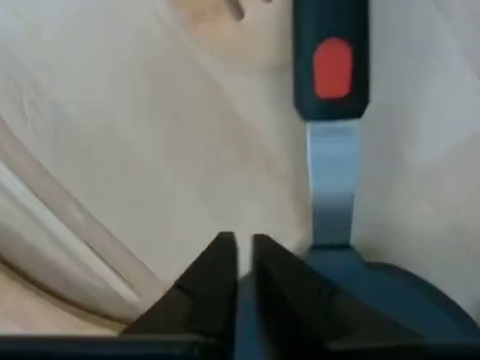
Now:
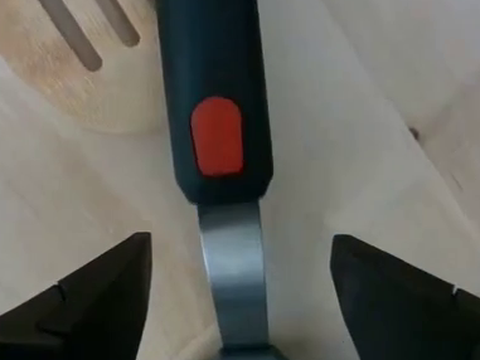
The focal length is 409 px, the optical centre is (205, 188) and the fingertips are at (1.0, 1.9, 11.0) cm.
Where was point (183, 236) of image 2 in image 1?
[288, 155]
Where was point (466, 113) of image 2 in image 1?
out of view
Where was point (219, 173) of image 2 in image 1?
[330, 96]
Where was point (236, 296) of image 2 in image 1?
[330, 200]
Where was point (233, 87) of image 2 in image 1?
[347, 31]
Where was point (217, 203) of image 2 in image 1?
[325, 118]
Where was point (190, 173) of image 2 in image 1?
[307, 96]
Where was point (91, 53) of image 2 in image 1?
[237, 8]
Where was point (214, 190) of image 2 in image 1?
[324, 109]
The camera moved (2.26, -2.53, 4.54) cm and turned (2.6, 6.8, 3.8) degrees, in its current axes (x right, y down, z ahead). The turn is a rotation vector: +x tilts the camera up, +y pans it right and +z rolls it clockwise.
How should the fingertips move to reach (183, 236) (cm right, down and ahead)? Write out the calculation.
Match in image 1: (288, 155)
Lens distortion: small
Without the rotation = (288, 155) rotated by (-2.6, -6.8, -3.8) degrees = (237, 170)
Parallax in y = 170 - 236 = -66 px
Pixels from centre = 170 - 188 = -18 px
Depth = (focal length * move down - pixels from centre * move ahead) / parallax = (409 * (-2.53) - (-18) * 4.54) / (-66) = (-1034.77 - (-81.72)) / (-66) = -953.05 / (-66) = 14.4 cm
Right of the camera = (x - centre x) * depth / focal length = (183 - 205) * 14.4 / 409 = -0.8 cm
Down from the camera = (y - centre y) * depth / focal length = (236 - 188) * 14.4 / 409 = 1.7 cm
Offset = (right, down, depth) - fingertips = (-0.8, 1.7, 14.4) - (1.0, 1.9, 11.0) = (-1.8, -0.2, 3.4) cm
If I closed now, would that point be between the fingertips? no
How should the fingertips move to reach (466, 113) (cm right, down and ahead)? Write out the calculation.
Match in image 1: out of view, so can't triangulate
Depth ≈ 15.1 cm
Right of the camera ≈ 9.8 cm
Down from the camera ≈ -2.8 cm
Offset = (right, down, depth) - fingertips = (9.8, -2.8, 15.1) - (1.0, 1.9, 11.0) = (8.8, -4.7, 4.1) cm
If I closed now, would that point be between the fingertips? no
